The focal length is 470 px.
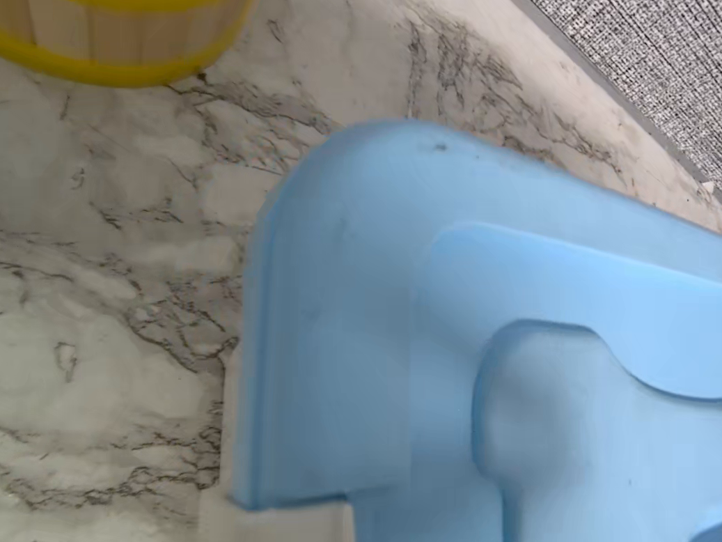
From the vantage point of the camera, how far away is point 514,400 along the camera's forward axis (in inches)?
4.09

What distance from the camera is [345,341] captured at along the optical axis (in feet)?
0.290

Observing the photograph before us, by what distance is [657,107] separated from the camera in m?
0.505

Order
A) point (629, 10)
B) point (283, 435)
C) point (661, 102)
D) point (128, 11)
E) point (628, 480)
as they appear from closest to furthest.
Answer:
point (283, 435)
point (628, 480)
point (128, 11)
point (629, 10)
point (661, 102)

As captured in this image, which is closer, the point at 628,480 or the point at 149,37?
the point at 628,480

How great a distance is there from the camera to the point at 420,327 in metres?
0.098

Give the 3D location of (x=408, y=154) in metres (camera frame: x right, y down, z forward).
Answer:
(0.011, -0.022, 0.102)

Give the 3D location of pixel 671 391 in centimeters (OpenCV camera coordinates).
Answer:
(10.0, 3.6, 13.2)

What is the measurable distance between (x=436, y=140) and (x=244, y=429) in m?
0.068

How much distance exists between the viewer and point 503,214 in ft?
0.365

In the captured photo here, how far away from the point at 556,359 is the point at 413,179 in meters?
0.056

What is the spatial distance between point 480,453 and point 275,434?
1.83 inches

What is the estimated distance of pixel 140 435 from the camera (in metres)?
0.230

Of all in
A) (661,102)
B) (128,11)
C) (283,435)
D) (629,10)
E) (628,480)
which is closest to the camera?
(283,435)

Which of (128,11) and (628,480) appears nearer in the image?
(628,480)

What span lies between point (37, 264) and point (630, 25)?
499mm

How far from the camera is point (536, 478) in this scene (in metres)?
0.103

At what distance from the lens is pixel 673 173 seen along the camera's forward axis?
0.490 meters

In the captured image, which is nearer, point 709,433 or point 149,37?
point 709,433

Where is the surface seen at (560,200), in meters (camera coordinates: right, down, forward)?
(0.054, -0.017, 0.120)

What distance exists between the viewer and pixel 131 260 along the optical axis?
24.5 centimetres

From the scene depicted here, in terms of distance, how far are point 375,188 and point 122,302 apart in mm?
182

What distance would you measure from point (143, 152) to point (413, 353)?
207 mm
